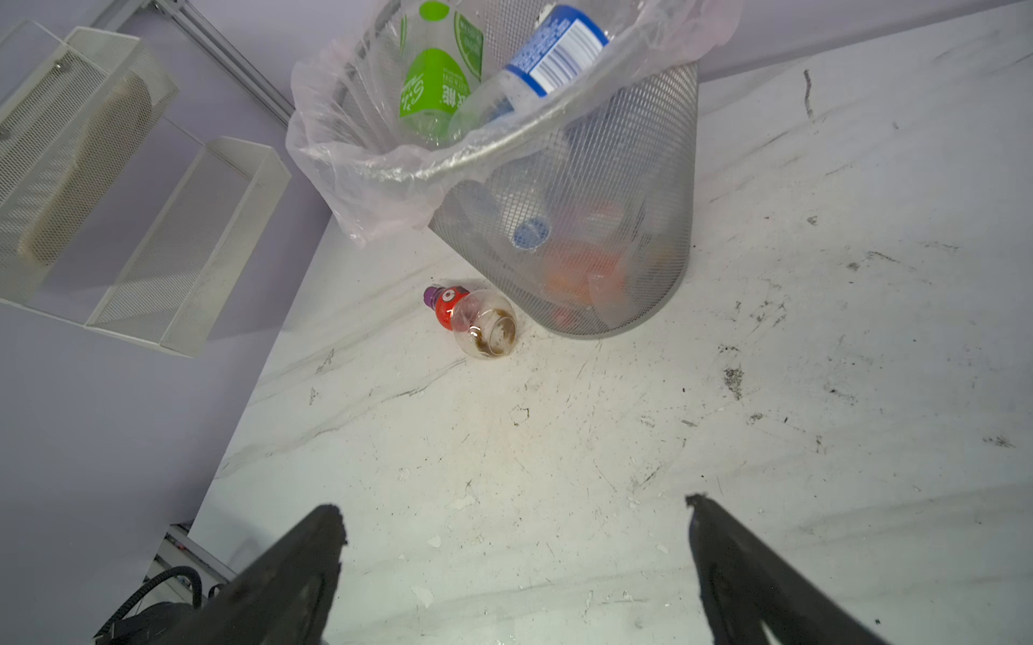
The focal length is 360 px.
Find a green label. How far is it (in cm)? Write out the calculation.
Location: (436, 88)
Edges: (405, 83), (466, 79)
Size in pixels = √((466 − 405)² + (83 − 79)²) = 61 px
Real size ≈ 4.8 cm
Depth = focal length × real size / size in pixels = 360 × 4.8 / 61 = 28.3 cm
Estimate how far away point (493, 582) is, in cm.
35.1
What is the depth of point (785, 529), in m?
0.275
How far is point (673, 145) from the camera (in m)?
0.230
